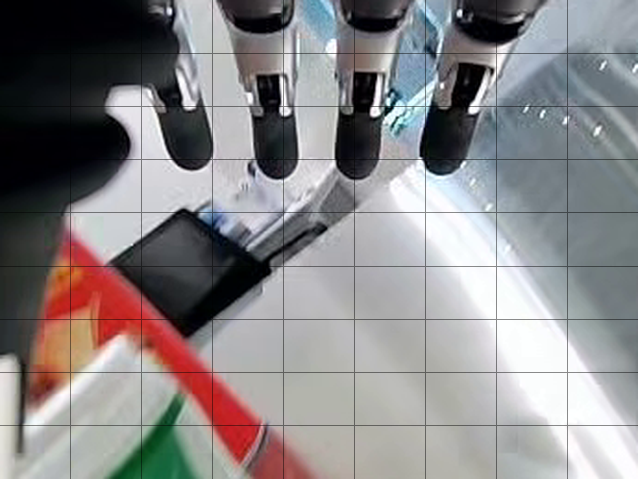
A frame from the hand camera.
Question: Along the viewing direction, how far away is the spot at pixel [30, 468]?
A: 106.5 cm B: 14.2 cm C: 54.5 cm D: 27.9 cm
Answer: B

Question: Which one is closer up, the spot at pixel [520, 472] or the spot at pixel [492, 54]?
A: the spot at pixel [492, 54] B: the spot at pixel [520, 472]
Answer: A

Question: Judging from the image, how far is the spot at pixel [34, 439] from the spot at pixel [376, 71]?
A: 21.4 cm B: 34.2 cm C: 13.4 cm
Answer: C

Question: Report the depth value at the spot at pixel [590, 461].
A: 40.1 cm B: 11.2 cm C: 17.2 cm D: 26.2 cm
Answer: D

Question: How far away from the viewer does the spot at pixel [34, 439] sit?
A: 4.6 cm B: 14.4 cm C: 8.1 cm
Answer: B

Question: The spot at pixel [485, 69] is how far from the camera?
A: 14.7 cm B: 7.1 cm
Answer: A

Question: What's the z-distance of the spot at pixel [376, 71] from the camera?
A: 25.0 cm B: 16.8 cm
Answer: B

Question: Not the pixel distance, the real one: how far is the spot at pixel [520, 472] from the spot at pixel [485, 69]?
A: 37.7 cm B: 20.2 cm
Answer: B

